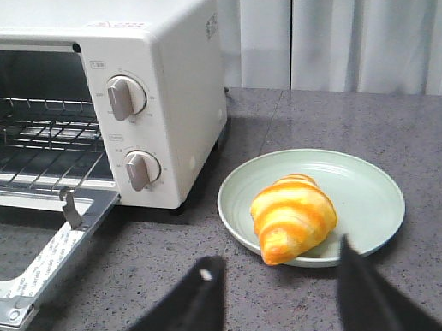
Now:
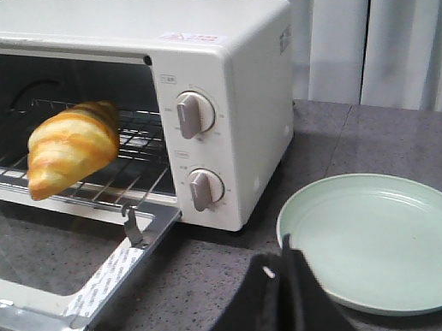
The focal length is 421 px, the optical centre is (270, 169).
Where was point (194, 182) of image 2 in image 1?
[130, 163]
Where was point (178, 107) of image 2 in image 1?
[109, 90]
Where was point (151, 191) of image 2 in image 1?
[86, 177]
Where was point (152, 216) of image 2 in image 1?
[91, 201]
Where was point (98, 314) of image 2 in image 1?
[43, 293]
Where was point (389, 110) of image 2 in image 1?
[317, 93]
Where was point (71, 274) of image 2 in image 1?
[11, 263]
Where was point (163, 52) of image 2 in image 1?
[90, 39]
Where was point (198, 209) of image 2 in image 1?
[136, 189]
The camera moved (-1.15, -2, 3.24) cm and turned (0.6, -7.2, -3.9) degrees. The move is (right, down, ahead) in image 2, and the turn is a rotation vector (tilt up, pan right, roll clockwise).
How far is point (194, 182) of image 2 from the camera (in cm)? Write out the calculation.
Same point in image 1: (130, 163)
Lens distortion: small
Corrected for the turn = (130, 163) rotated by (-0.6, 7.2, 3.9) degrees = (187, 160)
Disparity in y = 160 - 182 = -22 px
Pixels from centre = 160 - 169 = -9 px
Depth = (focal length × move down - pixels from centre × move ahead) / disparity = (421 × (-2) - (-9) × 3.24) / (-22) = (-842 - (-29.16)) / (-22) = -812.84 / (-22) = 36.9 cm
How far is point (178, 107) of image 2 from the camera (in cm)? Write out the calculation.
Same point in image 1: (109, 90)
Lens distortion: small
Corrected for the turn = (109, 90) rotated by (-0.6, 7.2, 3.9) degrees = (173, 89)
Disparity in y = 89 - 107 = -18 px
Pixels from centre = 89 - 169 = -80 px
Depth = (focal length × move down - pixels from centre × move ahead) / disparity = (421 × (-2) - (-80) × 3.24) / (-18) = (-842 - (-259.2)) / (-18) = -582.8 / (-18) = 32.4 cm
